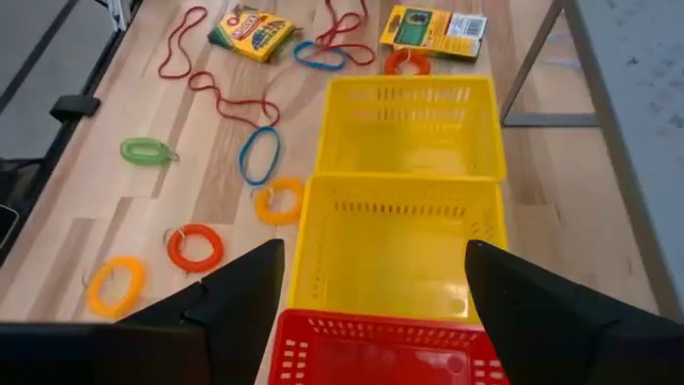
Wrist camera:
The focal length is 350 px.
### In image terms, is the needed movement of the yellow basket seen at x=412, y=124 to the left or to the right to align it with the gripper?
left

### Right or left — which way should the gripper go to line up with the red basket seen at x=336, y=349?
left

